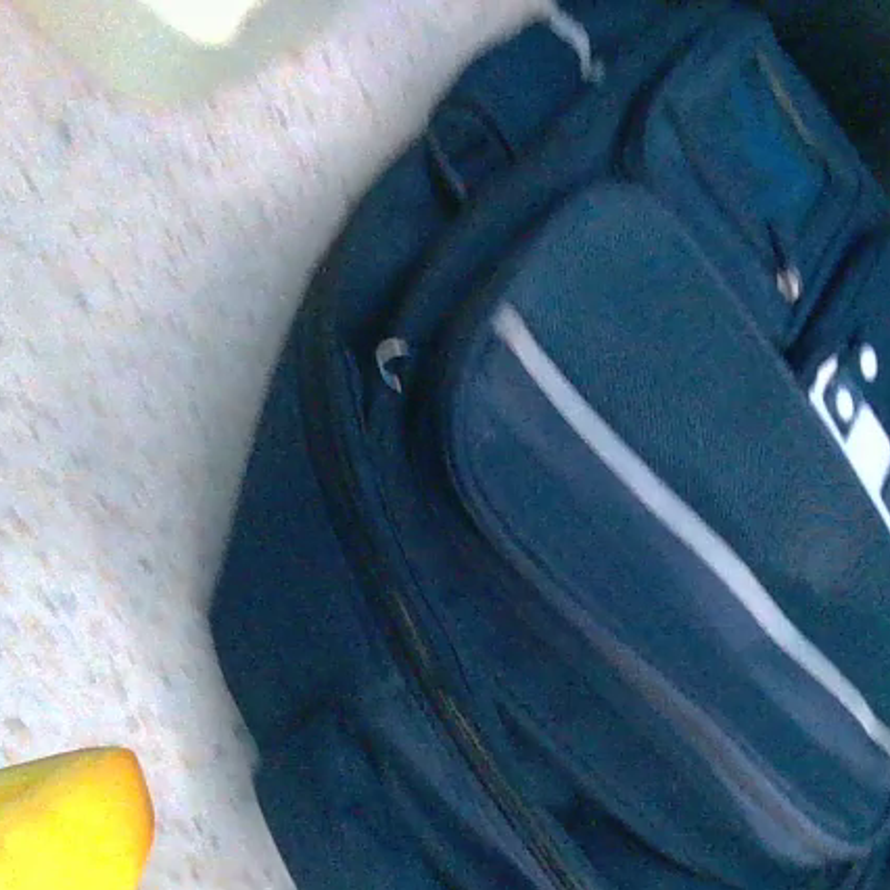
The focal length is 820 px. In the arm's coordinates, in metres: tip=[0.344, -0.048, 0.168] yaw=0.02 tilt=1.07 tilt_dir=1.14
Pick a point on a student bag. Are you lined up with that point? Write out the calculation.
Student bag: at (644, 544)
Where the gripper would land if it went straight down: (171, 836)
Error right in the picture ≈ 0.107 m
Error up in the picture ≈ 0.086 m
Picture right, in the arm's axes = (cos(yaw), sin(yaw)) = (cos(0.02), sin(0.02)) = (1.000, 0.020)
Picture up, in the arm's axes = (-sin(yaw), cos(yaw)) = (-0.020, 1.000)
Move = error right × picture right + error up × picture up = 0.107 × (1.000, 0.020) + 0.086 × (-0.020, 1.000) = (0.105, 0.088) m
Goal = tip + move = (0.344, -0.048) + (0.105, 0.088) = (0.449, 0.040) m
Length of the move = √(0.105² + 0.088²) = 0.137 m
Lined up (within 0.02 m)? 0.137 ≥ 0.02, so no
